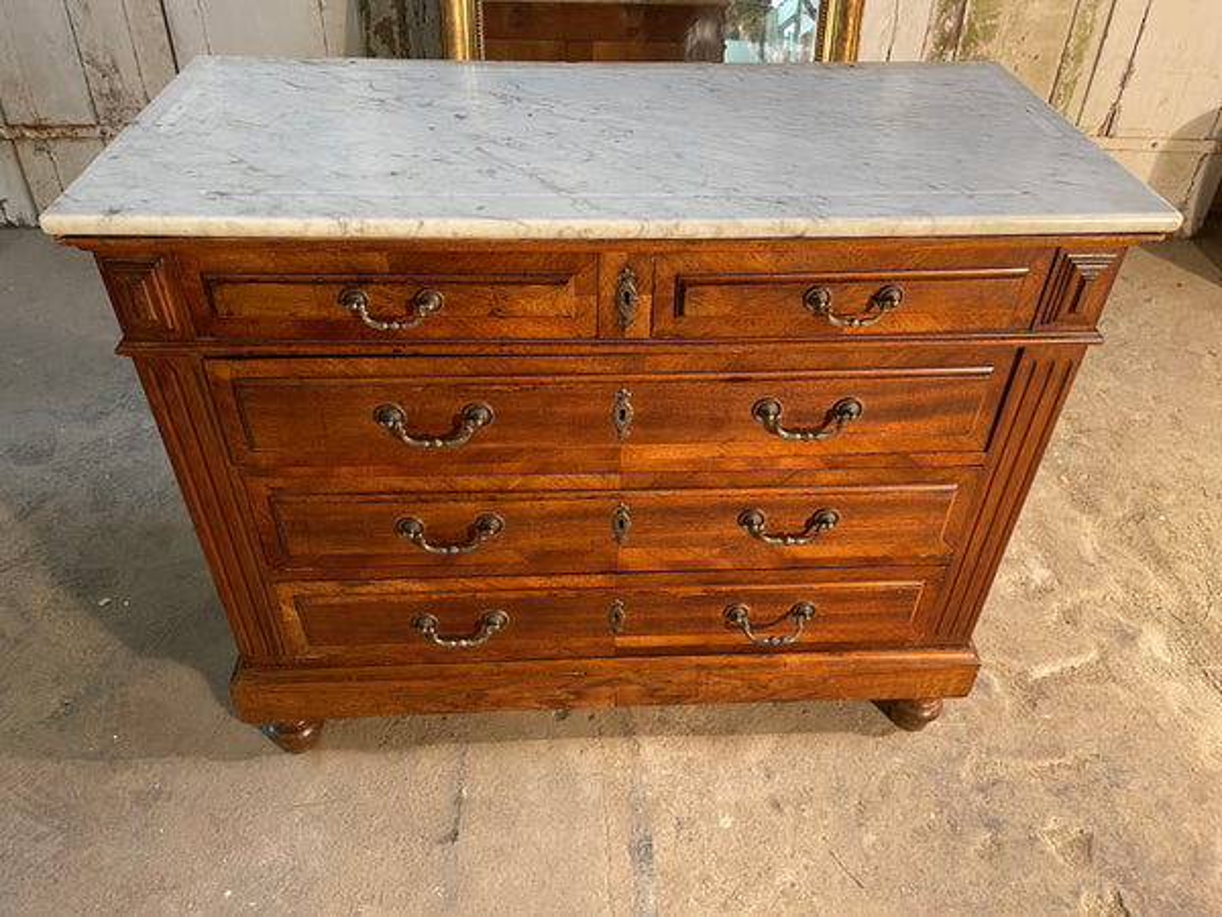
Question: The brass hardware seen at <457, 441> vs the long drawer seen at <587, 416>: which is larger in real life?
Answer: The long drawer.

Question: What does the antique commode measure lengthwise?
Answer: 1.06 metres.

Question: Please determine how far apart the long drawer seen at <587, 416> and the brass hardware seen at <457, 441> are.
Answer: 0.15 metres.

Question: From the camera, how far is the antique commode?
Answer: 1.40 metres.

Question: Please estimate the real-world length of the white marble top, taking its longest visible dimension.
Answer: 1.20 metres.

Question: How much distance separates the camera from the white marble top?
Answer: 1.42 metres.

